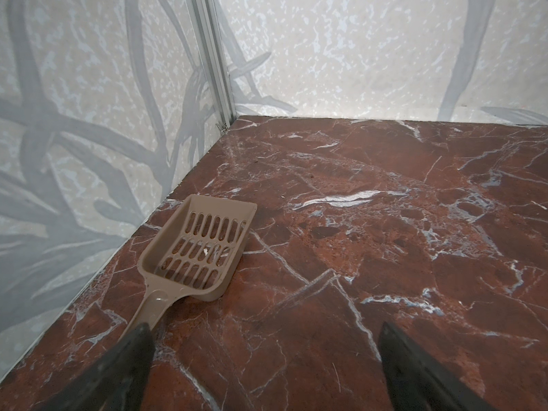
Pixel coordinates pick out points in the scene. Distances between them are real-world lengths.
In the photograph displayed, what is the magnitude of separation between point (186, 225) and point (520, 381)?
10.85 inches

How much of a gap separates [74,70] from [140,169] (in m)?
0.128

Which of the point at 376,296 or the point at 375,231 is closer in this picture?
the point at 376,296

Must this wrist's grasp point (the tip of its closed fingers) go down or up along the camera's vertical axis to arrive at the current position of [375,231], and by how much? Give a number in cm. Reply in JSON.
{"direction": "up", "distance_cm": 2.7}

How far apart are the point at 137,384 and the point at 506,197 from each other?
0.329 m

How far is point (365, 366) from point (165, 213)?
24.7 centimetres

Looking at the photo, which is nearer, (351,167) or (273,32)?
(351,167)

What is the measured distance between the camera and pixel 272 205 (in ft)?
0.881

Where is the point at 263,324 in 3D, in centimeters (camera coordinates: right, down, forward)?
(-0.9, 8.7, 17.8)

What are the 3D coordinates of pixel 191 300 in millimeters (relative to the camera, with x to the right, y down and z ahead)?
(-72, 77, 198)

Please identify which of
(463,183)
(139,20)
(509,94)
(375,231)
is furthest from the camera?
(509,94)

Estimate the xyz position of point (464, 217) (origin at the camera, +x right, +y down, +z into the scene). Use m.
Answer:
(0.181, 0.011, 0.227)

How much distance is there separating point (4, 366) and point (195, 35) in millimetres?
472

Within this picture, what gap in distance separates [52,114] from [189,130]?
0.667 ft

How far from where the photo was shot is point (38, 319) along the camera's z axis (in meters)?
0.238

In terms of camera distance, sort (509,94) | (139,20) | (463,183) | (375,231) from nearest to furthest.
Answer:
(375,231), (463,183), (139,20), (509,94)

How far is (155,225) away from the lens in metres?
0.266

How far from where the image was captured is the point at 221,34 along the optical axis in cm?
40.4

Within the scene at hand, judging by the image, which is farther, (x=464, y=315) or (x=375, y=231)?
(x=375, y=231)

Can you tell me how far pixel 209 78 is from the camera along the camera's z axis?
0.430 metres

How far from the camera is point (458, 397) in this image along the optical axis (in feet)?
0.198

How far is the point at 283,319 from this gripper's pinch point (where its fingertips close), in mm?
92

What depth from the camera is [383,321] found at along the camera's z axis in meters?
0.172

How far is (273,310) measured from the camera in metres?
0.185

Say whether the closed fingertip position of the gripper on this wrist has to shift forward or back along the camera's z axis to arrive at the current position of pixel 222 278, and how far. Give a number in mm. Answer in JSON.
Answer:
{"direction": "forward", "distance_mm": 91}

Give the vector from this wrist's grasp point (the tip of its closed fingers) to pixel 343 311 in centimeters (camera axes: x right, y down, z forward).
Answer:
(5.7, 2.6, 8.5)

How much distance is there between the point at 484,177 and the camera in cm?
26.0
